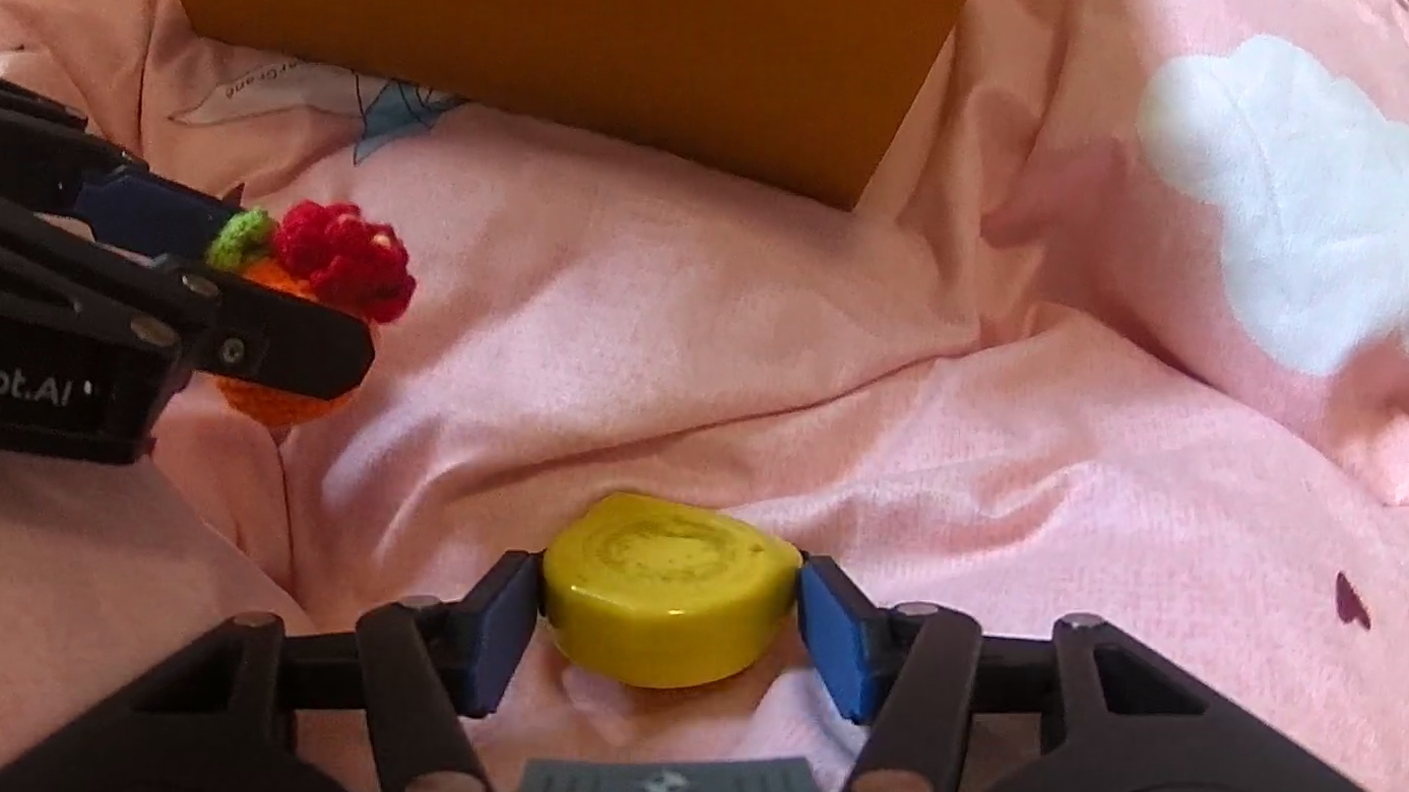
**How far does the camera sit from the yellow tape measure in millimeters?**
127 mm

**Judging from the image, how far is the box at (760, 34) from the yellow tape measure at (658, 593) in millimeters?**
153 mm

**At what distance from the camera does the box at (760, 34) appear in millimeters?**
196 mm

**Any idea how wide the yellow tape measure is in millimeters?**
44 mm

